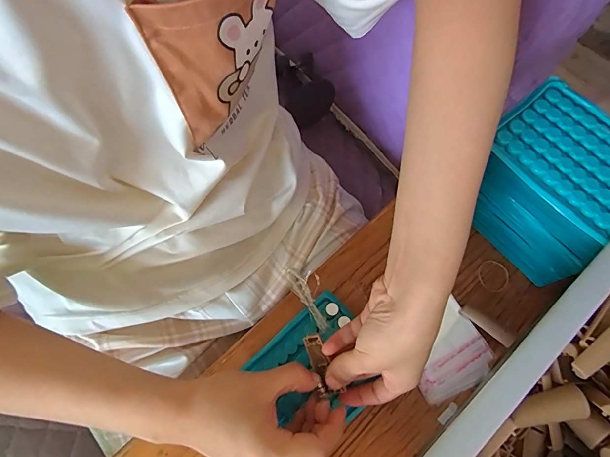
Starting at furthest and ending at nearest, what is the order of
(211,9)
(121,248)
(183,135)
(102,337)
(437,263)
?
(102,337)
(121,248)
(183,135)
(437,263)
(211,9)

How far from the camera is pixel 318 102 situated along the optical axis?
558 millimetres

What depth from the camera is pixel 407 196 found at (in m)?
0.251

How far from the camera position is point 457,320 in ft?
1.128

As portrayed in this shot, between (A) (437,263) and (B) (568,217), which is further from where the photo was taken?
(B) (568,217)

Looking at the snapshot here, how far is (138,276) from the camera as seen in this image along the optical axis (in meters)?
0.341

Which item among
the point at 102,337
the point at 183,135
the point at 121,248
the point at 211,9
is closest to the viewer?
the point at 211,9

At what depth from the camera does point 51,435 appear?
16.25 inches

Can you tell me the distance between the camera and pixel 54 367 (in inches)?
10.54

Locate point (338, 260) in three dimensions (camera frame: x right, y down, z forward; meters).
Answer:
(0.034, 0.032, 0.376)

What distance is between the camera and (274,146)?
1.250ft

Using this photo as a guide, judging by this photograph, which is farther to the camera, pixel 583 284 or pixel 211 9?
pixel 583 284

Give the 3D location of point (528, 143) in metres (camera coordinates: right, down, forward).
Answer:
(0.173, -0.066, 0.284)

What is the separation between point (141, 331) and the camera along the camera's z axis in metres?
0.376

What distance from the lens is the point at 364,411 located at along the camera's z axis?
32.6cm

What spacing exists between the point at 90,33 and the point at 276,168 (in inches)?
8.53

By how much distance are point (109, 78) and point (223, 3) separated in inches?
3.05

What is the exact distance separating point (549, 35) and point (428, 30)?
0.174m

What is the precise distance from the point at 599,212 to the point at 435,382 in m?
0.186

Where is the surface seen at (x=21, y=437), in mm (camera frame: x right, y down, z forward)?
(-303, 224, 408)

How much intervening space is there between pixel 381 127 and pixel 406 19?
0.152 metres

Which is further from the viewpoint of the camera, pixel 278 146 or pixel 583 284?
pixel 278 146

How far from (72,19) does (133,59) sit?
34 mm
